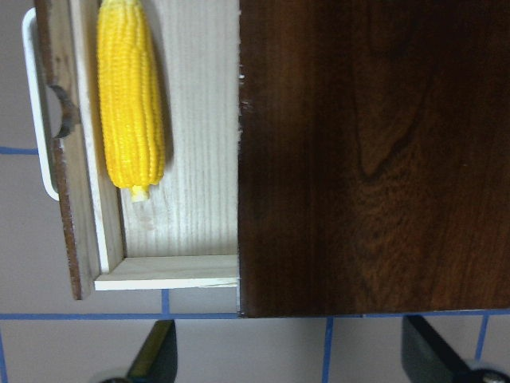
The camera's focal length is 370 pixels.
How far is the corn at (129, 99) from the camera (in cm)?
30.2
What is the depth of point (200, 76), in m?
0.348
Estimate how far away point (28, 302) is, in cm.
53.6
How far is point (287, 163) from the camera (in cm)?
27.2
